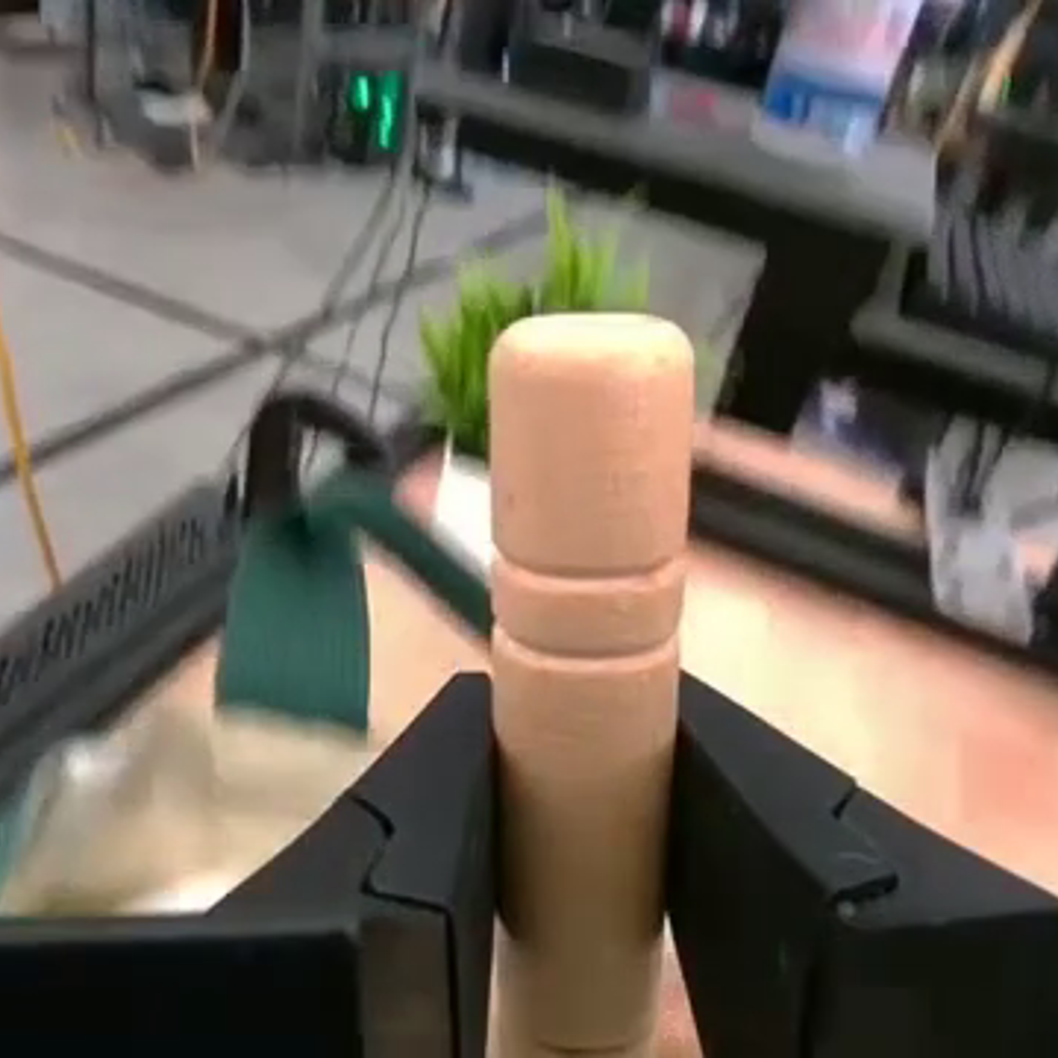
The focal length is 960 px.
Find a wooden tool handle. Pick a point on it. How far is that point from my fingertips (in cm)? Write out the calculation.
Where the fingertips would meet: pixel (557, 706), depth: about 11.0 cm
Wooden tool handle: pixel (595, 559), depth: about 8.1 cm
Forward = object depth - fingertip depth = 8.1 - 11.0 = -2.9 cm
Right of the fingertips: about 0.1 cm
Down from the fingertips: about -1.7 cm
Distance = sqrt(forward^2 + right^2 + down^2) = sqrt((-2.9)^2 + 0.1^2 + (-1.7)^2) = 3.4 cm
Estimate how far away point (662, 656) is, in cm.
8.5
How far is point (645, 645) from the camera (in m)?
0.08
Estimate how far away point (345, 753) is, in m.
0.15
